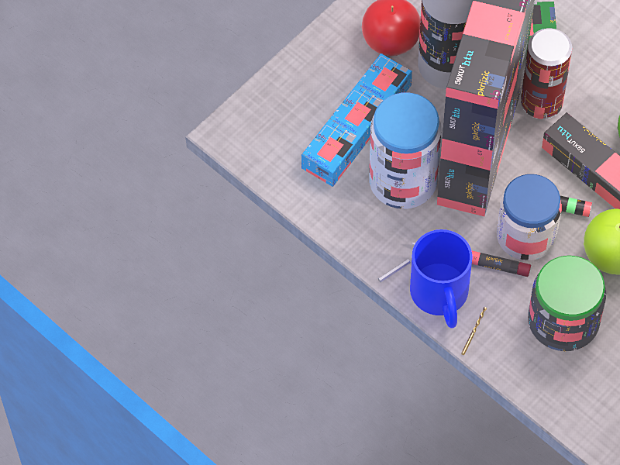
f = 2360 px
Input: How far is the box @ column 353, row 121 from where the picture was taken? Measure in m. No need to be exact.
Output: It's 2.9 metres away.
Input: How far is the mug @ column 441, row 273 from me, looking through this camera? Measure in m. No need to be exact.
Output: Maybe 2.8 metres.
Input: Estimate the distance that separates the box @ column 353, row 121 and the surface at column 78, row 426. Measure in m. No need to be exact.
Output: My estimate is 0.5 metres.
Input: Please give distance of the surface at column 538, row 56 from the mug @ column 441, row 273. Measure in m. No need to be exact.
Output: That's roughly 0.3 metres.
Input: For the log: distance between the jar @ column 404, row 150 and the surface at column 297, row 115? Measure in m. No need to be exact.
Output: It's about 0.2 metres.
